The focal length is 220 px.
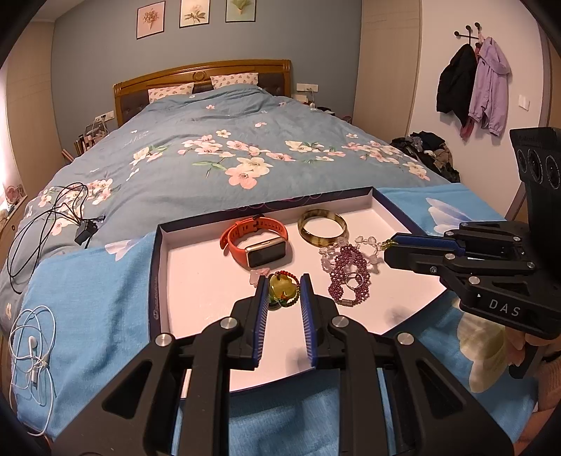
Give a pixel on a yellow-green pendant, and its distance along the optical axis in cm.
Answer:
(283,291), 12.1 cm

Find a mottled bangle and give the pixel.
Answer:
(323, 226)

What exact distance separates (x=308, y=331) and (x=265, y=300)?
0.090 ft

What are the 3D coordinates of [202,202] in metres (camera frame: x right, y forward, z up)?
(-0.163, 0.414, 0.048)

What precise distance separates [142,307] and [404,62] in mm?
2367

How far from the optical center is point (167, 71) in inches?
56.11

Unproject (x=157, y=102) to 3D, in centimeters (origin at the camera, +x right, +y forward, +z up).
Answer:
(-106.5, 138.2, 105.2)

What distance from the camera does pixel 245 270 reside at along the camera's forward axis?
0.215 meters

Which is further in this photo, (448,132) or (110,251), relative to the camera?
(448,132)

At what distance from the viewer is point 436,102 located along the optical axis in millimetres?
1227

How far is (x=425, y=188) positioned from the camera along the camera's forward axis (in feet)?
1.245

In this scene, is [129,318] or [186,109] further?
[186,109]

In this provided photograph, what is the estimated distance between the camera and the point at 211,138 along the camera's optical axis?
0.699 metres

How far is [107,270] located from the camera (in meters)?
0.193

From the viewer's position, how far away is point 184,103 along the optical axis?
4.624ft

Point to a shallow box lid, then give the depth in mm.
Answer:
(196, 277), 204 mm

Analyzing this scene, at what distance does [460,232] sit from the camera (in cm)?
12.4

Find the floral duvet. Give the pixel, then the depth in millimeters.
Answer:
(228, 154), 555 millimeters

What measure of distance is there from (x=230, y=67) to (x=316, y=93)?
100.2cm

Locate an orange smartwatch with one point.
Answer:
[258,242]

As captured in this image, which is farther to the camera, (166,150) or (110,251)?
(166,150)

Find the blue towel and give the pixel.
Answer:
(98, 298)

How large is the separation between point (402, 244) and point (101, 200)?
2.457ft
